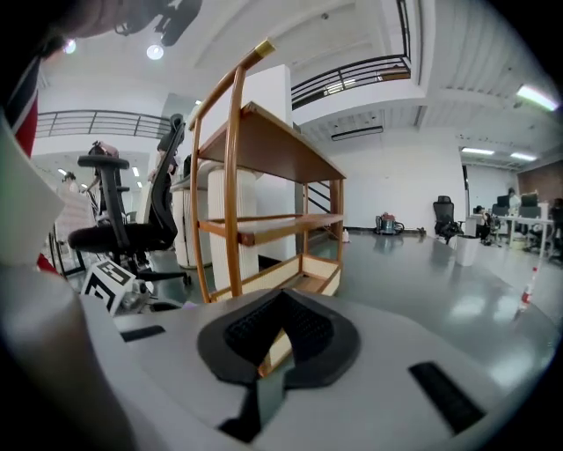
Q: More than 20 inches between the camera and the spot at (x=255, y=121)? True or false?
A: False
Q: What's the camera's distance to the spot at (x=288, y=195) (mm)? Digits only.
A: 941
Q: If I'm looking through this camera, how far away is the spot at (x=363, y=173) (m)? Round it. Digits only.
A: 2.63
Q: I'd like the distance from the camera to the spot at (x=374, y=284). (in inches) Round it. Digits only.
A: 28
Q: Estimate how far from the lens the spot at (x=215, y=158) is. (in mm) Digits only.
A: 345
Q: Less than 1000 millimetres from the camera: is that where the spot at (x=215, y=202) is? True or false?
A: True
